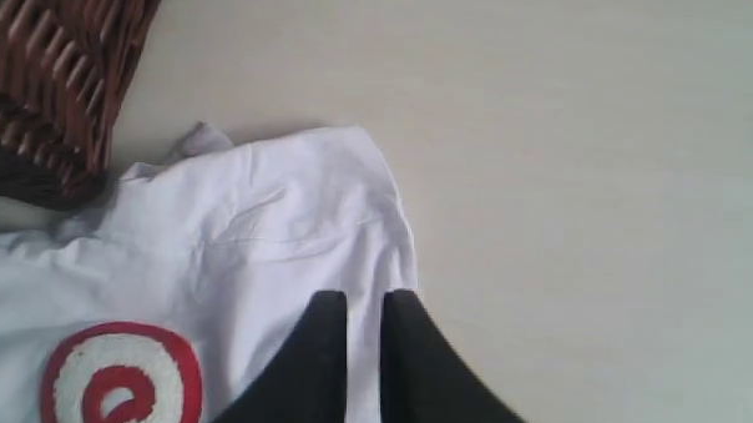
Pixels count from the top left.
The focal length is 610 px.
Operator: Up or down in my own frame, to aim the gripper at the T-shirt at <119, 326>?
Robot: Down
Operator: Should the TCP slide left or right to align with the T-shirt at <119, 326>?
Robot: Left
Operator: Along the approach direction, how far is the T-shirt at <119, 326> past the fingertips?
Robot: 18.8 cm
